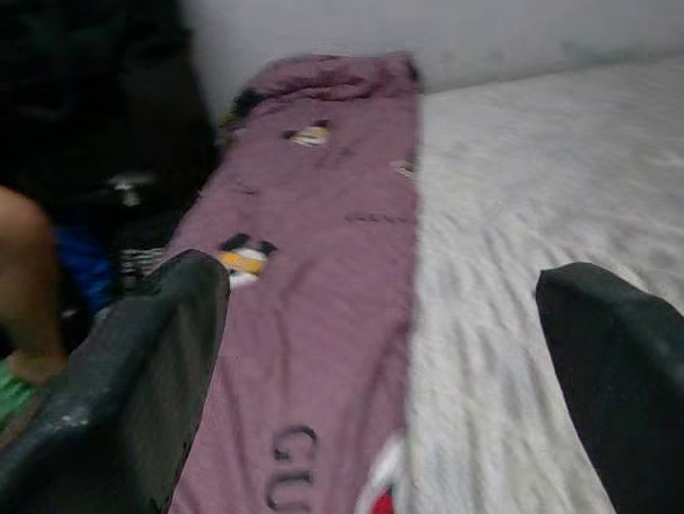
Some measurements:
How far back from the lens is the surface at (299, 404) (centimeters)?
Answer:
Approximately 48.9 cm.
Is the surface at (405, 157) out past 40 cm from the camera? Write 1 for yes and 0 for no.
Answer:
1
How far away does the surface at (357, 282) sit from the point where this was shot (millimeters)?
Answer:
Close to 637 mm.
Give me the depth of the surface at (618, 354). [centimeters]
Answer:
It's 7.3 cm away.
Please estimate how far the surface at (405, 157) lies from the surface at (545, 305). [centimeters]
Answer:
Roughly 83.7 cm in a straight line.
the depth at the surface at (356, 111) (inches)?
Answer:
Roughly 45.2 in.
